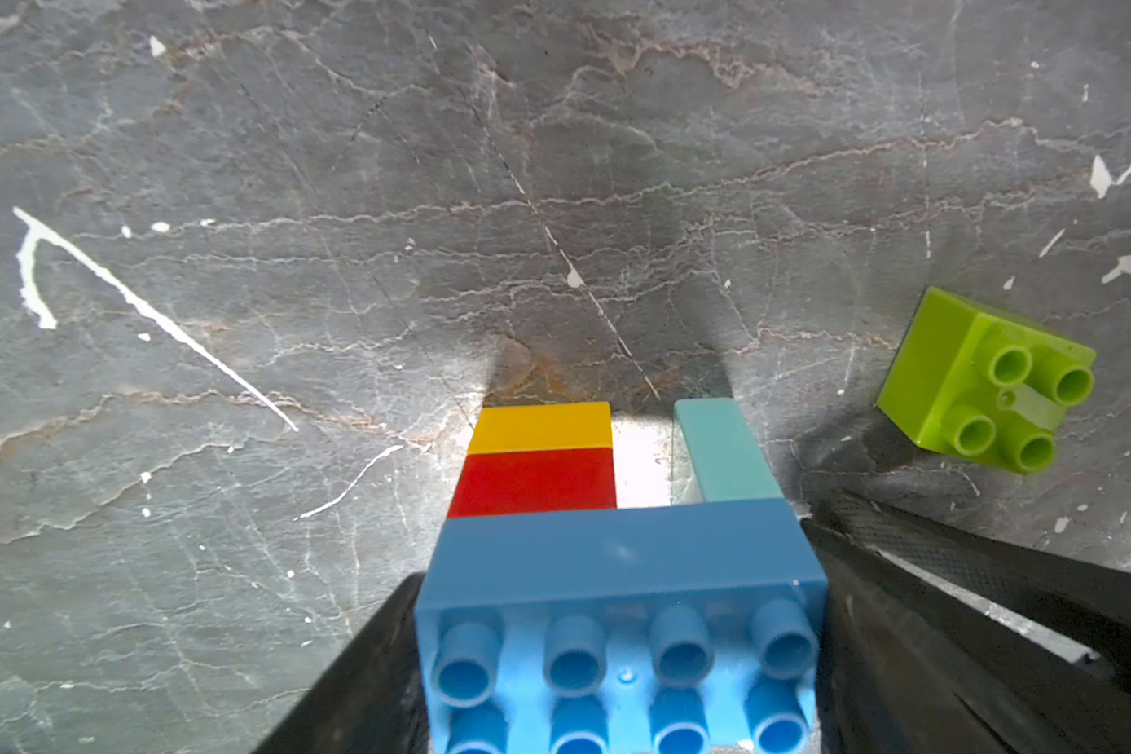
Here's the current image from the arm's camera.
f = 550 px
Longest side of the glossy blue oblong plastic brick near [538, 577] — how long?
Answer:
57 millimeters.
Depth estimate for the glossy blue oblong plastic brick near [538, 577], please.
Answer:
81 millimeters.
